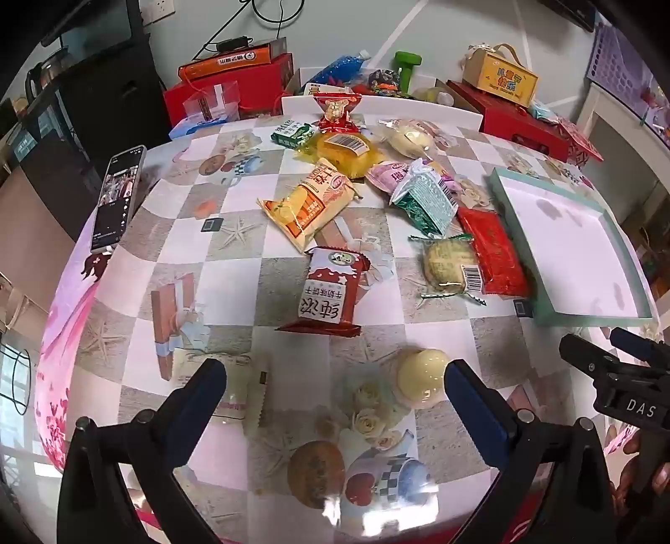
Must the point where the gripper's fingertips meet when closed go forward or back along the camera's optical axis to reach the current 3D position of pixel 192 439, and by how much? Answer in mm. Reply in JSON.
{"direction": "back", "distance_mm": 64}

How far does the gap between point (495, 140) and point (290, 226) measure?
45.7 centimetres

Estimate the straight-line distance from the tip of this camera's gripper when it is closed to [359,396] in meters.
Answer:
0.07

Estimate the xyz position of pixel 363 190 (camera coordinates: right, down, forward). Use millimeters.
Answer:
(34, -114, 285)

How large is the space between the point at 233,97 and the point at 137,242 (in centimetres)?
44.6

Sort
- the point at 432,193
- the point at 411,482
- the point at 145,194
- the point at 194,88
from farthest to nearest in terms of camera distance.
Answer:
the point at 194,88 → the point at 145,194 → the point at 432,193 → the point at 411,482

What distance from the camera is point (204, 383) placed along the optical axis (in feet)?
0.27

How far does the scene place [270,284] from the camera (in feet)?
0.73

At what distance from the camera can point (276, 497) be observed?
0.14 m

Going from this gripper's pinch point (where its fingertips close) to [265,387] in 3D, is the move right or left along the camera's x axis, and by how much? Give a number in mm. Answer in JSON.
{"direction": "left", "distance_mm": 48}

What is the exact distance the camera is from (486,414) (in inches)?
2.62

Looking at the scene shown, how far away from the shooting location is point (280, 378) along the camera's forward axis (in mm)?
182

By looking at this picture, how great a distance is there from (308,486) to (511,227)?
333 millimetres

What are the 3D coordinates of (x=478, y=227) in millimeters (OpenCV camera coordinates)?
(160, -67, 248)

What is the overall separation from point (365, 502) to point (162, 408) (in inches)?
6.05

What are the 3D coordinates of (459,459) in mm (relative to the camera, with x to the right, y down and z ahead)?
(96, 130, 146)

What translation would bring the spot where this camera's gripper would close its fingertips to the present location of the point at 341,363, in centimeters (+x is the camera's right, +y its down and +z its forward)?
(0.6, 2.3, 5.8)

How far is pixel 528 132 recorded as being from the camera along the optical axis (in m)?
0.42

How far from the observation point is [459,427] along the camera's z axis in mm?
159

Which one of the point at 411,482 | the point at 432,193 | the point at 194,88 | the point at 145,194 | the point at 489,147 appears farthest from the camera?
the point at 194,88

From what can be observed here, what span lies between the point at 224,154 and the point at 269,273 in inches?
9.61

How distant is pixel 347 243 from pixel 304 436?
0.17 m

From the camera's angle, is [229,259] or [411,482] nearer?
[411,482]

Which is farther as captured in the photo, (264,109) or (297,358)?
(264,109)

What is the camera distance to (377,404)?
0.17m

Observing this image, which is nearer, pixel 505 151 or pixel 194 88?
pixel 505 151

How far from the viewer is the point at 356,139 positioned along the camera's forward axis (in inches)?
10.23
